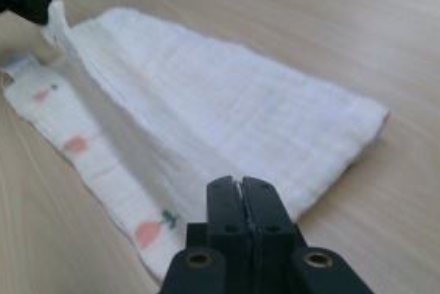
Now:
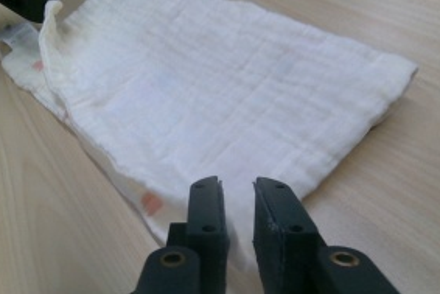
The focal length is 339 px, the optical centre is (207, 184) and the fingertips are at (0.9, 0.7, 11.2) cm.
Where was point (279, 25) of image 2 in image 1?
[265, 68]
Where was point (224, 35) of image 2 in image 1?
[215, 74]
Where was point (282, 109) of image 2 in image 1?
[266, 147]
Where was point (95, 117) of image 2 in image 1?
[94, 148]
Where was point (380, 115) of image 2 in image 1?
[355, 156]
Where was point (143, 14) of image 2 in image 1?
[140, 48]
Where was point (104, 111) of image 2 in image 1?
[103, 142]
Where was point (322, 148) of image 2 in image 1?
[302, 185]
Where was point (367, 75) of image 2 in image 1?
[343, 119]
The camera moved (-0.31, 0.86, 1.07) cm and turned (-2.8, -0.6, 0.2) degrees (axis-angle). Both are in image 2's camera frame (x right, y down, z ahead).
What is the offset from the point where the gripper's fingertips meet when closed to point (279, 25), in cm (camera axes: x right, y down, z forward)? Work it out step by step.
Same point in image 1: (265, 68)
Lens distortion: small
Corrected for the turn = (265, 68) rotated by (2.8, 0.6, -0.2) degrees = (269, 49)
Parallax in y = 49 − 25 = 24 px
Pixels from centre = 49 − 184 = -135 px
Depth = (focal length × move down − pixels from centre × move ahead) ÷ parallax = (339 × 0.86 − (-135) × 1.07) ÷ 24 = (291.54 − (-144.45)) ÷ 24 = 435.99 ÷ 24 = 18.2 cm
Right of the camera = (x − centre x) × depth ÷ focal length = (279 − 207) × 18.2 ÷ 339 = 3.9 cm
Down from the camera = (y − centre y) × depth ÷ focal length = (25 − 184) × 18.2 ÷ 339 = -8.5 cm
From the fingertips = (right, down, depth) − fingertips = (3.9, -8.5, 18.2) − (0.9, 0.7, 11.2) = (3.0, -9.2, 7.0) cm
Would the fingertips close on that exact spot? no
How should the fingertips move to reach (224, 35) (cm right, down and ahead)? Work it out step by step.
Same point in image 1: (215, 74)
Lens distortion: small, but there's too little parallax to triangulate reliably
Depth by eye ≈ 19.8 cm
Right of the camera = (x − centre x) × depth ÷ focal length = (224 − 207) × 19.8 ÷ 339 = 1.0 cm
Down from the camera = (y − centre y) × depth ÷ focal length = (35 − 184) × 19.8 ÷ 339 = -8.7 cm
From the fingertips = (right, down, depth) − fingertips = (1.0, -8.7, 19.8) − (0.9, 0.7, 11.2) = (0.1, -9.4, 8.6) cm
Would the fingertips close on that exact spot? no
